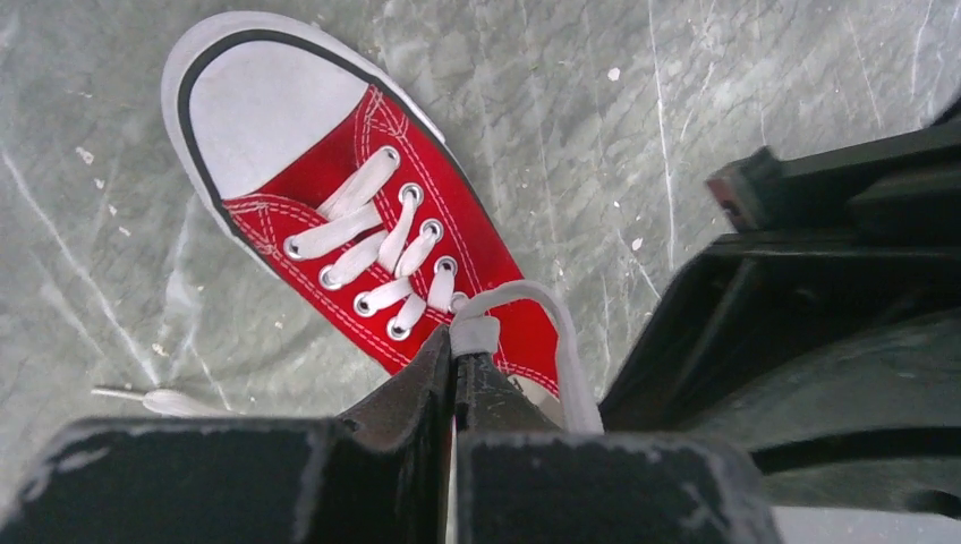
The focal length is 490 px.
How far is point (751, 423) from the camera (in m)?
0.099
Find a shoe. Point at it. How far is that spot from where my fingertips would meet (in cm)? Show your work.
Where the fingertips would meet: pixel (459, 332), depth ≈ 14.9 cm
Shoe: pixel (329, 178), depth ≈ 17.9 cm
Forward = object depth - fingertip depth = 17.9 - 14.9 = 3.0 cm
Right of the fingertips ≈ -4.9 cm
Down from the fingertips ≈ -5.3 cm
Distance = sqrt(forward^2 + right^2 + down^2) = sqrt(3.0^2 + (-4.9)^2 + (-5.3)^2) = 7.8 cm
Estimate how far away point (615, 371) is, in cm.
30.3
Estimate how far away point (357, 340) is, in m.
0.193
